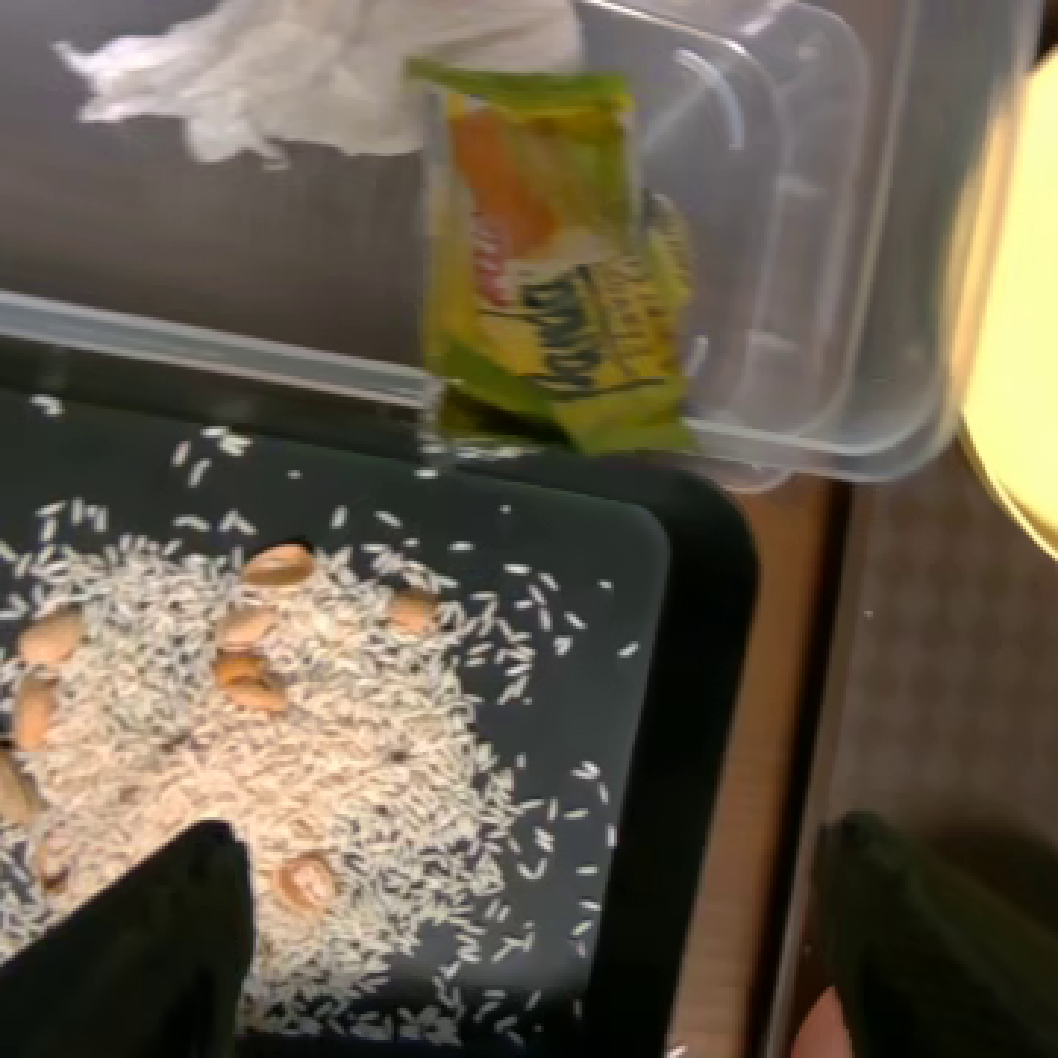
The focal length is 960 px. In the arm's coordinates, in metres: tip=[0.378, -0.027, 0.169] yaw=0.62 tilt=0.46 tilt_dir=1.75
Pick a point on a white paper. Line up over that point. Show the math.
White paper: pixel (271, 72)
Going straight down, the gripper lands at: (391, 622)
Gap right in the picture ≈ -0.030 m
Gap up in the picture ≈ 0.131 m
Picture right, in the arm's axes = (cos(yaw), sin(yaw)) = (cos(0.62), sin(0.62)) = (0.814, 0.581)
Picture up, in the arm's axes = (-sin(yaw), cos(yaw)) = (-0.581, 0.814)
Move = gap right × picture right + gap up × picture up = -0.030 × (0.814, 0.581) + 0.131 × (-0.581, 0.814) = (-0.101, 0.089) m
Target = tip + move = (0.378, -0.027) + (-0.101, 0.089) = (0.277, 0.062) m
Distance to move = √((-0.101)² + 0.089²) = 0.135 m
Lined up before the move (within 0.02 m)? 0.135 ≥ 0.02, so no
